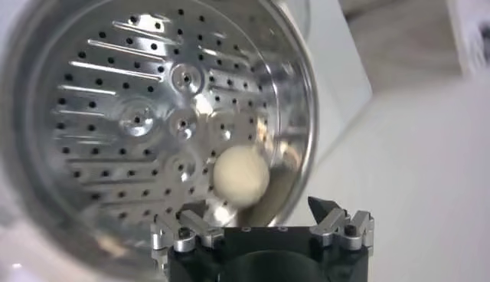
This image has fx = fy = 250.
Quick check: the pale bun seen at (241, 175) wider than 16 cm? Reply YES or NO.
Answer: NO
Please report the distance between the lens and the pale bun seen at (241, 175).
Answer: 30.0 cm from the camera.
